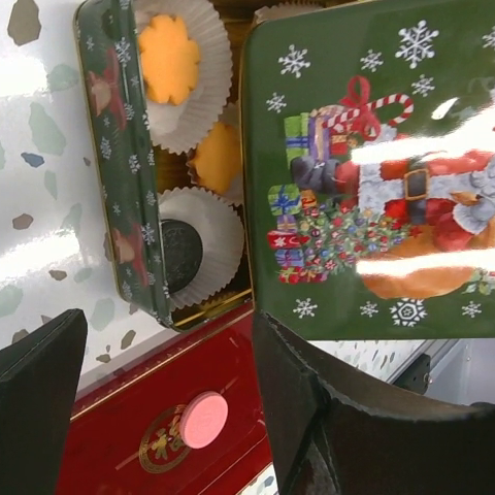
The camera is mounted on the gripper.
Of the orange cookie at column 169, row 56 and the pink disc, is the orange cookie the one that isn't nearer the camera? no
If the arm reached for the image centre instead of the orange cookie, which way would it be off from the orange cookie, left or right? right
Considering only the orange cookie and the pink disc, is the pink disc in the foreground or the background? the background
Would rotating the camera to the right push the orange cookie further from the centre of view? yes
